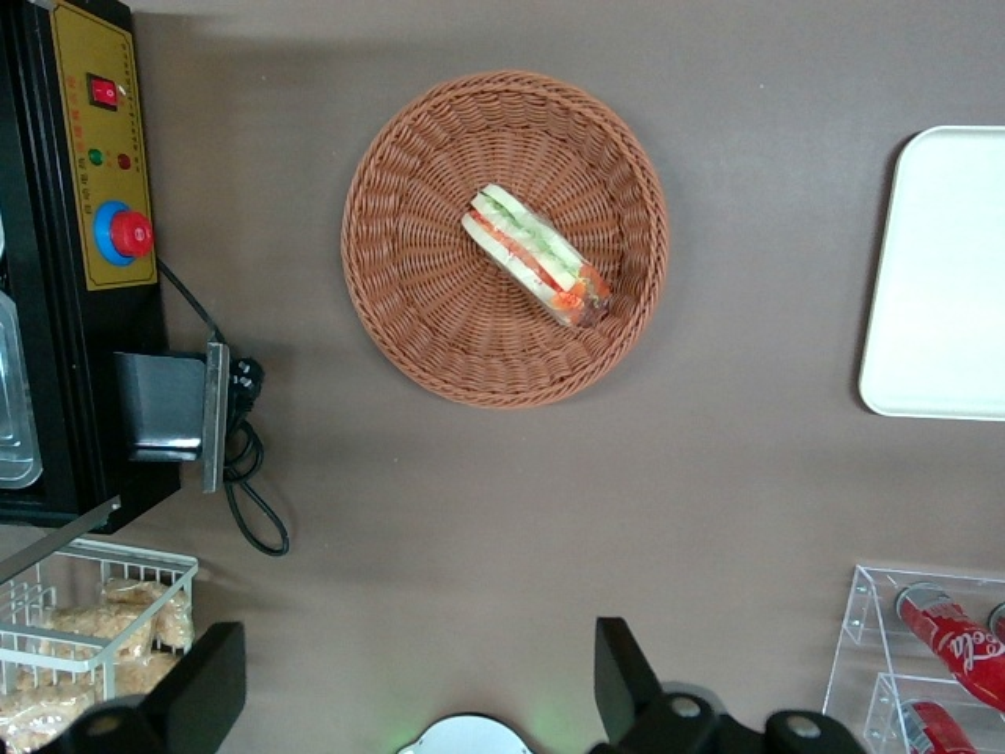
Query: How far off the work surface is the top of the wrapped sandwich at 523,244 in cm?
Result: 12.2 centimetres
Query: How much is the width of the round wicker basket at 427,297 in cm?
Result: 29.1 centimetres
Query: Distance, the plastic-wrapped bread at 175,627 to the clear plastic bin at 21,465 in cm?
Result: 24.3 centimetres
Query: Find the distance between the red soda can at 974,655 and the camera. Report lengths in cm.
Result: 54.7 centimetres
